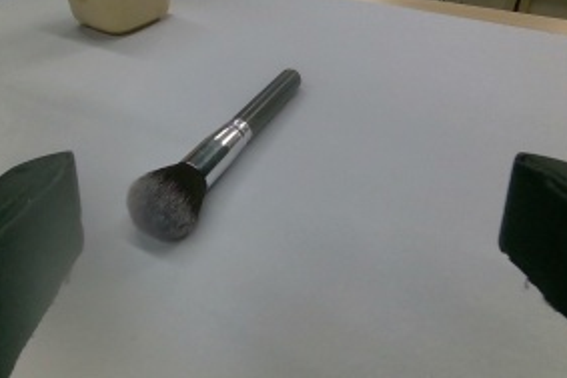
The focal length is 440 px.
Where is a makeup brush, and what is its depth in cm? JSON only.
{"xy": [167, 195], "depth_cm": 19.9}
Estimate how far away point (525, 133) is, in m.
0.258
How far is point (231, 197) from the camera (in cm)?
23.0
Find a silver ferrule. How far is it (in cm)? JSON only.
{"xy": [217, 153], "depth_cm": 23.6}
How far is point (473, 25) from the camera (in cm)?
39.8
